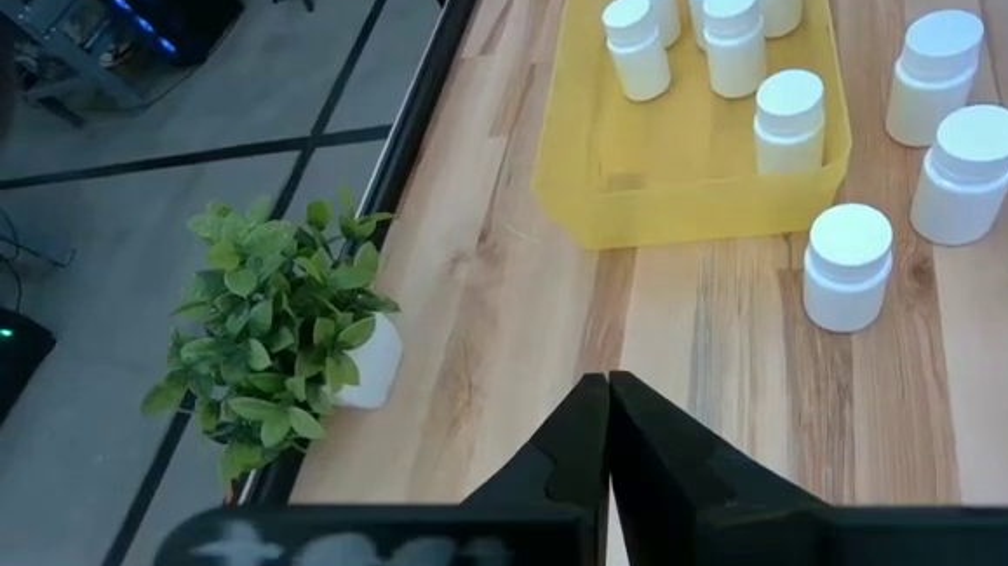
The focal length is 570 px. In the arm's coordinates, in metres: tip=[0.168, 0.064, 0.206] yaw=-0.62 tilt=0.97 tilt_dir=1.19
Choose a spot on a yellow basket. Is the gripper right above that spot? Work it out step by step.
Yellow basket: pixel (674, 197)
Spot straight below the gripper: (728, 563)
Gap right in the picture ≈ 0.005 m, after correcting for the viewing angle (in raw pixels, the point is left of the landing spot)
Gap up in the picture ≈ 0.191 m
Picture right, in the arm's axes = (cos(yaw), sin(yaw)) = (cos(-0.62), sin(-0.62)) = (0.814, -0.581)
Picture up, in the arm's axes = (-sin(yaw), cos(yaw)) = (0.581, 0.814)
Move = gap right · picture right + gap up · picture up = 0.005 · (0.814, -0.581) + 0.191 · (0.581, 0.814) = (0.115, 0.153) m
Target = tip + move = (0.168, 0.064) + (0.115, 0.153) = (0.283, 0.217) m
Length of the move = √(0.115² + 0.153²) = 0.191 m
Lined up (within 0.02 m)? 0.191 ≥ 0.02, so no
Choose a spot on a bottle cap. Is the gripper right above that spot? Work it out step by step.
Bottle cap: pixel (946, 32)
Spot straight below the gripper: (728, 563)
Gap right in the picture ≈ 0.162 m
Gap up in the picture ≈ 0.241 m
Picture right, in the arm's axes = (cos(yaw), sin(yaw)) = (cos(-0.62), sin(-0.62)) = (0.814, -0.581)
Picture up, in the arm's axes = (-sin(yaw), cos(yaw)) = (0.581, 0.814)
Move = gap right · picture right + gap up · picture up = 0.162 · (0.814, -0.581) + 0.241 · (0.581, 0.814) = (0.272, 0.102) m
Target = tip + move = (0.168, 0.064) + (0.272, 0.102) = (0.440, 0.166) m
Length of the move = √(0.272² + 0.102²) = 0.290 m
Lined up (within 0.02 m)? 0.290 ≥ 0.02, so no
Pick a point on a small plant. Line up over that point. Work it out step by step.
Small plant: pixel (281, 305)
Spot straight below the gripper: (728, 563)
Gap right in the picture ≈ -0.215 m
Gap up in the picture ≈ 0.128 m
Picture right, in the arm's axes = (cos(yaw), sin(yaw)) = (cos(-0.62), sin(-0.62)) = (0.814, -0.581)
Picture up, in the arm's axes = (-sin(yaw), cos(yaw)) = (0.581, 0.814)
Move = gap right · picture right + gap up · picture up = -0.215 · (0.814, -0.581) + 0.128 · (0.581, 0.814) = (-0.101, 0.229) m
Target = tip + move = (0.168, 0.064) + (-0.101, 0.229) = (0.067, 0.293) m
Length of the move = √((-0.101)² + 0.229²) = 0.250 m
Lined up before moving (within 0.02 m)? 0.250 ≥ 0.02, so no
